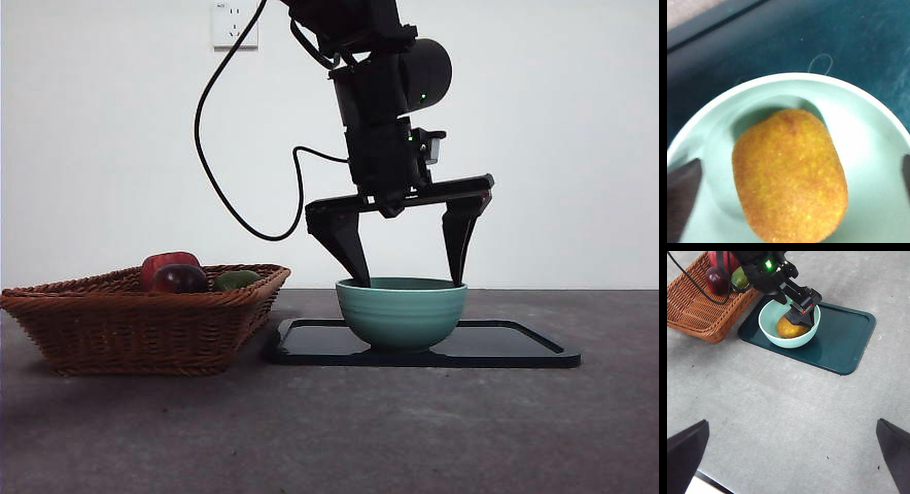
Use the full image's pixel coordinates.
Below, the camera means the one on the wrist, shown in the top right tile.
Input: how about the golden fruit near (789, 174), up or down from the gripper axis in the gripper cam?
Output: down
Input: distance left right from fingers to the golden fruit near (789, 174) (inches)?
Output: 0.3 to the left
